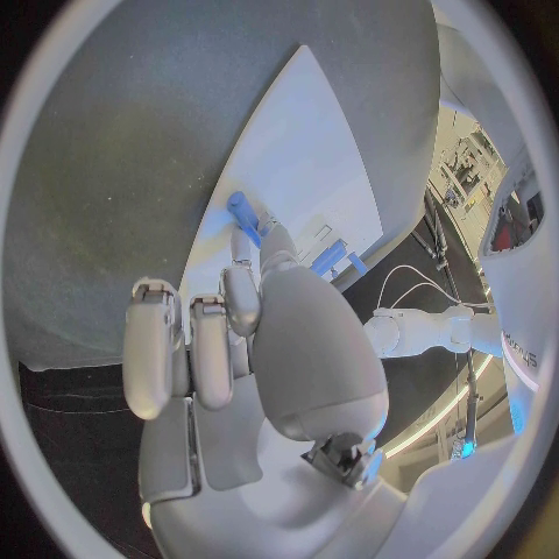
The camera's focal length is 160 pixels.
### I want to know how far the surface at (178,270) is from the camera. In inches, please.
5.4

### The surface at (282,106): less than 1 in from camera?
no

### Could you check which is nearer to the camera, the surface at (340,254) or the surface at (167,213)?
surface at (167,213)

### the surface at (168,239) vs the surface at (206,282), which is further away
surface at (206,282)

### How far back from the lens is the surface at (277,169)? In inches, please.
4.1

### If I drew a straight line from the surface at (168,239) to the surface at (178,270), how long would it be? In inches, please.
1.5

